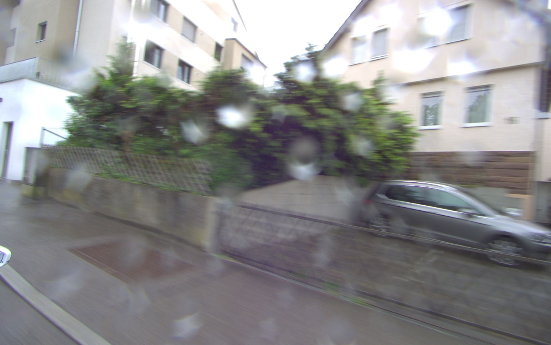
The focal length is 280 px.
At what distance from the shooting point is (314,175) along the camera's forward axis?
8259mm

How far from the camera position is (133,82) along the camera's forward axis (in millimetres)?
6701

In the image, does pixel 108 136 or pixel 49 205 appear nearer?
pixel 108 136

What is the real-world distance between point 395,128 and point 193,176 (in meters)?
6.94

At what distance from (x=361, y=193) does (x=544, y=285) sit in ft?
16.2

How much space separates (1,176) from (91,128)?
7580mm

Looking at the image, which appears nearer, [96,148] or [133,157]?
[133,157]

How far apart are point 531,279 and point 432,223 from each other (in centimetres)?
202

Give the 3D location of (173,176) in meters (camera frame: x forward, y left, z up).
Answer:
(5.31, 1.94, 0.06)

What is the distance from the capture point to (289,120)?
5.11 metres

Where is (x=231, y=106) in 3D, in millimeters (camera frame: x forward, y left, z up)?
(4849, 770, 1210)

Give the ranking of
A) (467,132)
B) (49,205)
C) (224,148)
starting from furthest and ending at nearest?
1. (467,132)
2. (49,205)
3. (224,148)

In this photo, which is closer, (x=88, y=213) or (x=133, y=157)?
(x=133, y=157)

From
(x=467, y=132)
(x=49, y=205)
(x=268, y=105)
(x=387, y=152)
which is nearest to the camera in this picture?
(x=268, y=105)

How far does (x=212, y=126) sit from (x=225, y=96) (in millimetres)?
1035

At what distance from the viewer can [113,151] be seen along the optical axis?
6673mm

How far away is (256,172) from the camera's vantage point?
5976mm

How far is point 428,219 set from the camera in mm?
7012

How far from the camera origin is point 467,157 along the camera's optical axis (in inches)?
397

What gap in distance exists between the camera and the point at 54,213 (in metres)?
6.35

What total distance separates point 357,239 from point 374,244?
424 mm

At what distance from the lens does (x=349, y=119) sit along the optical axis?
7055mm

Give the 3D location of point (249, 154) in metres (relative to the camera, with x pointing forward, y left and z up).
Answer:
(5.33, 0.51, 0.46)
